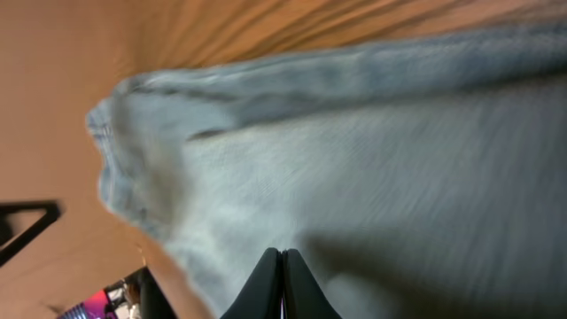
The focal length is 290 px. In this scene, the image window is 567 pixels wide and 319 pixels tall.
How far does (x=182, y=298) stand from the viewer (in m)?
0.43

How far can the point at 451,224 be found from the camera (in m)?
0.08

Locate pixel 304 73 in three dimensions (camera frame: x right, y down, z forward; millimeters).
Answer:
(9, -32, 109)

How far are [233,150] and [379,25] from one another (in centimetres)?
11.2

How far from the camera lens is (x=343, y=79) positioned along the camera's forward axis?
0.10 metres

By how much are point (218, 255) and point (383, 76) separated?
209mm

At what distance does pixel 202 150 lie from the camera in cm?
20.9

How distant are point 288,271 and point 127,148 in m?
0.36

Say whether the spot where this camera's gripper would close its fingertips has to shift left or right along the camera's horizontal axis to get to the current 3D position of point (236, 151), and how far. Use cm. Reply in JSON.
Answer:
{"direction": "left", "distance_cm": 2.6}

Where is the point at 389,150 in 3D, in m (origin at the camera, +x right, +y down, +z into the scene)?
(0.034, -0.003, 0.090)

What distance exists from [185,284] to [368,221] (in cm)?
35.6

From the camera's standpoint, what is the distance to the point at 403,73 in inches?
3.14

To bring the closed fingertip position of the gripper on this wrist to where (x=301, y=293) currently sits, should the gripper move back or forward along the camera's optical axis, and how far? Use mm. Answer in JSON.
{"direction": "back", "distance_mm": 32}

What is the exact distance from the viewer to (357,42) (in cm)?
8.8

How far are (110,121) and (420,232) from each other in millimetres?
403

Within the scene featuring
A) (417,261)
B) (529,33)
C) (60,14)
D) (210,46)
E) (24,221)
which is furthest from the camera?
(60,14)

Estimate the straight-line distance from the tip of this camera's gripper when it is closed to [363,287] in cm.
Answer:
4.3

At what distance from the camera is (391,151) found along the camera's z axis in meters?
0.09

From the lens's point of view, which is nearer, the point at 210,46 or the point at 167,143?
the point at 210,46

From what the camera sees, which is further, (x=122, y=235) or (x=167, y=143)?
(x=122, y=235)

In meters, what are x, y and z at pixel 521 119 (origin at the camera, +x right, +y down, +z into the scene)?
(0.053, -0.009, 0.062)

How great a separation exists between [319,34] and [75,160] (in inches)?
32.00

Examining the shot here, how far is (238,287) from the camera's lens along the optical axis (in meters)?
0.23

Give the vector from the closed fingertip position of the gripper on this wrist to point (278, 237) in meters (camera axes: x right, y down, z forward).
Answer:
(-0.001, 0.008, 0.062)

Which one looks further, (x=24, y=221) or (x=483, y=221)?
(x=24, y=221)

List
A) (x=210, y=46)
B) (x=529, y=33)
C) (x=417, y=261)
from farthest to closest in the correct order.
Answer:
(x=210, y=46)
(x=417, y=261)
(x=529, y=33)

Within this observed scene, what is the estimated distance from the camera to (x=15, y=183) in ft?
2.15
